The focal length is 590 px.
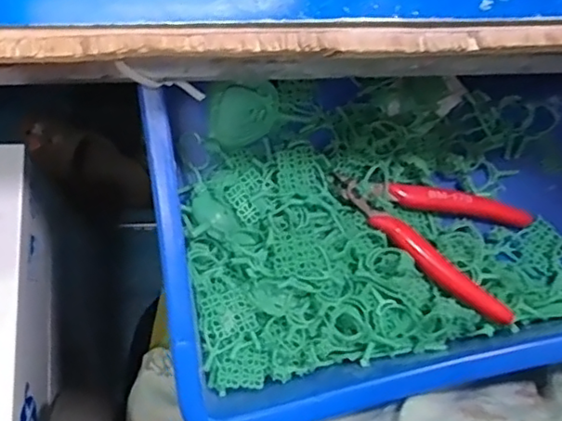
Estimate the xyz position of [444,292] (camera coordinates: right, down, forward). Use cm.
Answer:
(9.0, 4.6, 37.3)

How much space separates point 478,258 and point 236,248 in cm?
14.9

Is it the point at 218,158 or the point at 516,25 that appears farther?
the point at 218,158

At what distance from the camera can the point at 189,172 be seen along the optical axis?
0.372 m

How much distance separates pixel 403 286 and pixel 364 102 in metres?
0.117

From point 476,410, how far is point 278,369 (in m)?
0.101

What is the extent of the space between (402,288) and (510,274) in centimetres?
7.4

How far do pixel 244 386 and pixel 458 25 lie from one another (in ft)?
0.705

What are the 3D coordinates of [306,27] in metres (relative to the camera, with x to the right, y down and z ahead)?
(0.009, -0.079, 0.257)

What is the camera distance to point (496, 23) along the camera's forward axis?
26.9cm

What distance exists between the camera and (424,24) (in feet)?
0.874

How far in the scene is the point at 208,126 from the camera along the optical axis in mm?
369

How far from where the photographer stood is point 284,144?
1.225 ft

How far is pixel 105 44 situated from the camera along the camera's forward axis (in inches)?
9.48

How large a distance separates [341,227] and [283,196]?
3.8cm

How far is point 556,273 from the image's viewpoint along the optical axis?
1.346 ft

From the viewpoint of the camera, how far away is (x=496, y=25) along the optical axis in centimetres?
27.0

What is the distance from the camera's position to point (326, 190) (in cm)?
37.8

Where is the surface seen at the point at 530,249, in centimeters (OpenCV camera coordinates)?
(15.0, 2.2, 41.1)
